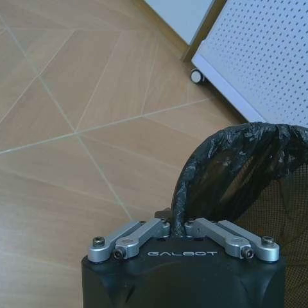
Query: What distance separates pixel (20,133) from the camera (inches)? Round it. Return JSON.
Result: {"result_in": 21}
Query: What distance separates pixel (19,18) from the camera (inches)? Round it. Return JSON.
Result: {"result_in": 31}
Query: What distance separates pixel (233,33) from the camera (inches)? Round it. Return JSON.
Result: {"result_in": 31}
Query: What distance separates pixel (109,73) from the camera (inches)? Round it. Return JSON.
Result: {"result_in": 31}
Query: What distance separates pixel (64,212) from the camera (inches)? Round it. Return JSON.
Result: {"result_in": 19}
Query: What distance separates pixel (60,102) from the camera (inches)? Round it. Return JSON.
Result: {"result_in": 25}
